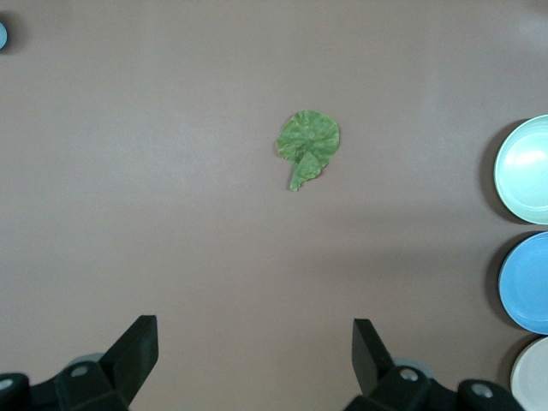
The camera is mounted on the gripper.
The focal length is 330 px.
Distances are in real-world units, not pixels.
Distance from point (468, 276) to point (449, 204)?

around 0.147 m

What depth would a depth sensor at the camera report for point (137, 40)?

around 0.605 m

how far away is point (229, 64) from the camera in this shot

around 0.607 m

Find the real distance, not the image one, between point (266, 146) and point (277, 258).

around 0.211 m

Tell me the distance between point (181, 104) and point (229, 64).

around 0.114 m

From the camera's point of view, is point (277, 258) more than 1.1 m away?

no

